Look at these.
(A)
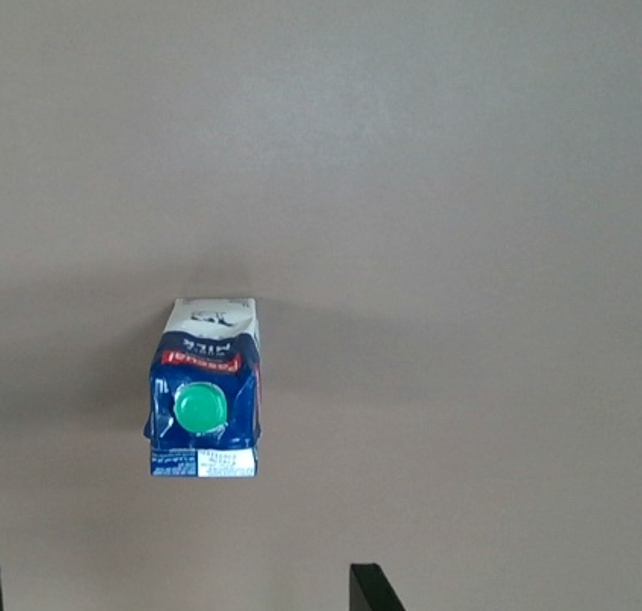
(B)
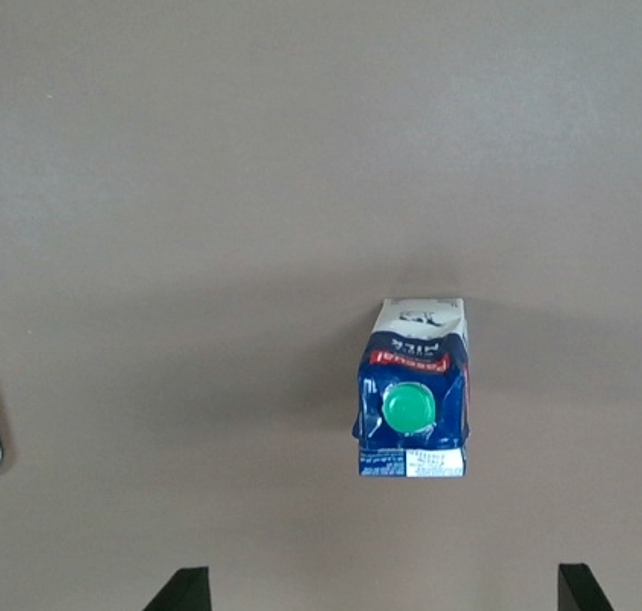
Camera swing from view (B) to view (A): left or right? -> right
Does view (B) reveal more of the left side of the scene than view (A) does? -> yes
